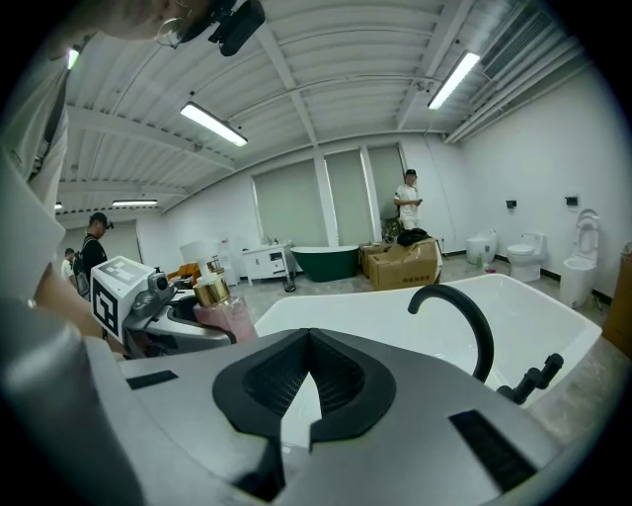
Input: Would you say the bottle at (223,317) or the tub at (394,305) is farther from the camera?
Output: the tub
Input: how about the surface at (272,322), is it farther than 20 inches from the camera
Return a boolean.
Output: true
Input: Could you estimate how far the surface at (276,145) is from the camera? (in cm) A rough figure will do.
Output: 261 centimeters
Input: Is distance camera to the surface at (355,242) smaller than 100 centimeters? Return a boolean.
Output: false
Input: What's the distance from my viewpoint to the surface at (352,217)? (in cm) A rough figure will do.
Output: 298 centimeters
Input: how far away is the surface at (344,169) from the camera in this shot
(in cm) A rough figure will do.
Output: 283 centimeters
